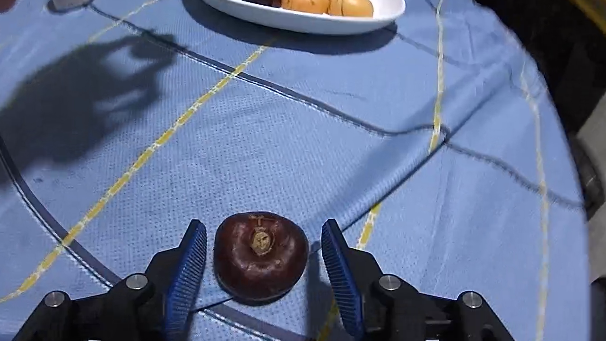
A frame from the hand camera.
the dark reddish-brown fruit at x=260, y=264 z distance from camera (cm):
10.9
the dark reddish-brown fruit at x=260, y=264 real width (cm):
3.9
